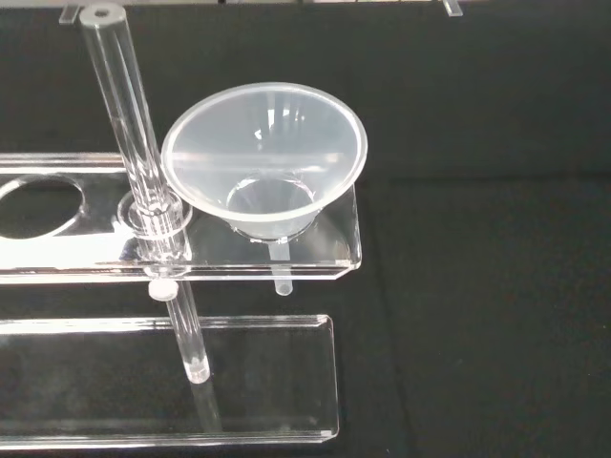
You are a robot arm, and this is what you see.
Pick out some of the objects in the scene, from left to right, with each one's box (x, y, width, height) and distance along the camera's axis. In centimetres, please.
clear acrylic rack: [0, 3, 362, 446], 42.4 cm
clear glass tube: [80, 3, 130, 381], 21.0 cm
translucent plastic funnel: [162, 83, 206, 157], 29.5 cm

